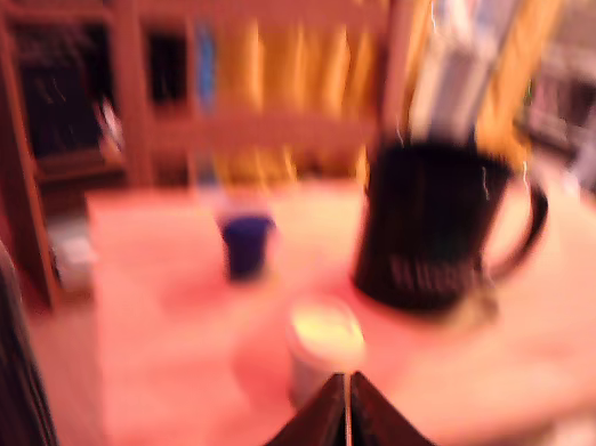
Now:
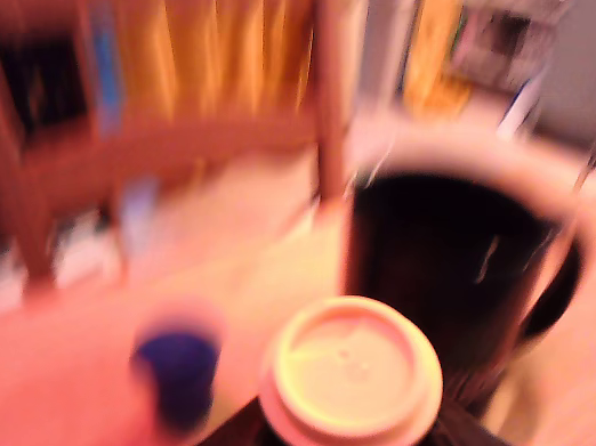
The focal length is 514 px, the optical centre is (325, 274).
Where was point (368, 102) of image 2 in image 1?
hidden
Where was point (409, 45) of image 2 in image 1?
[485, 93]
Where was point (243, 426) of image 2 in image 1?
on the gripper
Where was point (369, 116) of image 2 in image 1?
hidden
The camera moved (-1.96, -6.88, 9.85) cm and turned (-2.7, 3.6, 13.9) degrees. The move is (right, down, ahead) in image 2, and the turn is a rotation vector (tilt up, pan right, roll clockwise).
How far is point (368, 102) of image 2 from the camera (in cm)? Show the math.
Same point in image 1: hidden, so can't triangulate
Depth ≈ 249.6 cm
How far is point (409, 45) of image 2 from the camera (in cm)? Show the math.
Same point in image 1: (485, 93)
Lens distortion: small
Corrected for the turn = (485, 93) rotated by (2.7, -3.6, -13.9) degrees = (402, 39)
Parallax in x = 402 - 409 = -7 px, too small to triangulate
Depth ≈ 248.5 cm
